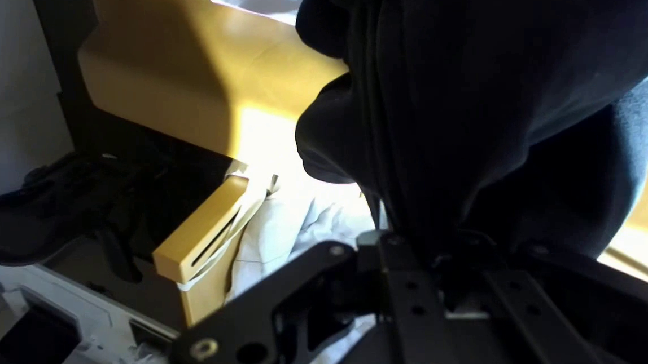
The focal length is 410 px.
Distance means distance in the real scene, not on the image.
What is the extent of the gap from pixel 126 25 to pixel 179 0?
0.349 ft

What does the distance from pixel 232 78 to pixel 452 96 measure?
63.3 cm

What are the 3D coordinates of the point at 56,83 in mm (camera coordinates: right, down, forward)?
(-1400, -518, 2222)

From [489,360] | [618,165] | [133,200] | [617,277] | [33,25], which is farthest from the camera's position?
[33,25]

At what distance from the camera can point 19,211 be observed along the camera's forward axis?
140.9 cm

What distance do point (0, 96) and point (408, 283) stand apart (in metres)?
2.436

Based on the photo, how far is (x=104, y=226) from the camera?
1.471 meters

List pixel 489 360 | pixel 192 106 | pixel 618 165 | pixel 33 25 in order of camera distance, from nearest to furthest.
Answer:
pixel 489 360, pixel 618 165, pixel 192 106, pixel 33 25

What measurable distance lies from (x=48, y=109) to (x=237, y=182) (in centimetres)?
187.5

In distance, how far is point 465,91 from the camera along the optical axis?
0.123 m

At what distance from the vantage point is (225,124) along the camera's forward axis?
719mm

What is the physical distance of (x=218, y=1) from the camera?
739 millimetres

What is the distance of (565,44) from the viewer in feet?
0.379

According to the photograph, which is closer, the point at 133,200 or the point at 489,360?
the point at 489,360

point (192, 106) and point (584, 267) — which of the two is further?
point (192, 106)

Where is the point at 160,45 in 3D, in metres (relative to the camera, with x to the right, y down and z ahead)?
(-0.293, -0.245, 0.753)

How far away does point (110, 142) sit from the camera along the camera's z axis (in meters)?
2.333

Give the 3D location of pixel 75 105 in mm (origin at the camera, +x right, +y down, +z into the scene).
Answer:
(-1327, -412, 2270)

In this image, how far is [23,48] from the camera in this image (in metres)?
1.992

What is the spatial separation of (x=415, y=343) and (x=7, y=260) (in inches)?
60.07

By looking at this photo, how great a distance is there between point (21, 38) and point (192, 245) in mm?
1833

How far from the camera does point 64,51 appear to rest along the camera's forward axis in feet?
6.812

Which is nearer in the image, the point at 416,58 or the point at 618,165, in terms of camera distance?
the point at 416,58
